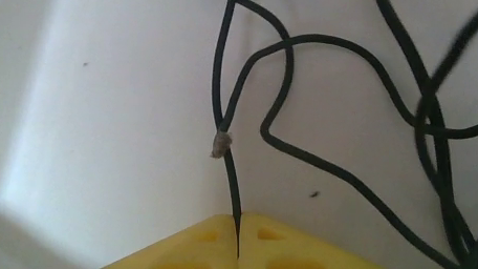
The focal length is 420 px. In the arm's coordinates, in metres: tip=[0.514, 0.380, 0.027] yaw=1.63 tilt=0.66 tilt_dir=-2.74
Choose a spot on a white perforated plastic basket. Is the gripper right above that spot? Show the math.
White perforated plastic basket: at (53, 45)
Where the gripper would land: (241, 235)
Gap right in the picture ≈ -0.050 m
Gap up in the picture ≈ 0.048 m
Picture right, in the arm's axes = (cos(yaw), sin(yaw)) = (cos(1.63), sin(1.63)) = (-0.059, 0.998)
Picture up, in the arm's axes = (-sin(yaw), cos(yaw)) = (-0.998, -0.059)
Move = gap right * picture right + gap up * picture up = -0.050 * (-0.059, 0.998) + 0.048 * (-0.998, -0.059) = (-0.045, -0.053) m
New position = tip + move = (0.514, 0.380) + (-0.045, -0.053) = (0.469, 0.327) m
Distance to move = sqrt((-0.045)^2 + (-0.053)^2) = 0.070 m
Lined up (within 0.02 m)? 0.070 >= 0.02, so no
